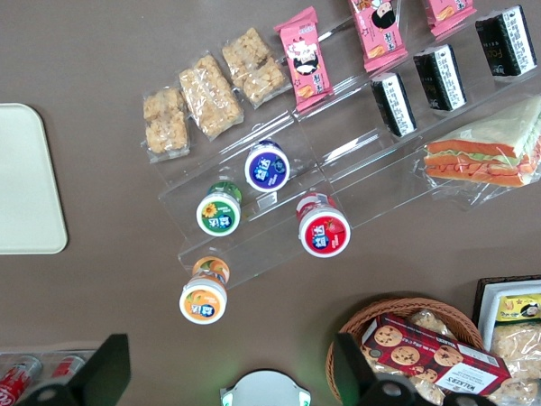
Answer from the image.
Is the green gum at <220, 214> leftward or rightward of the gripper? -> left
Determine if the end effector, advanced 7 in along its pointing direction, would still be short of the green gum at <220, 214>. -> yes
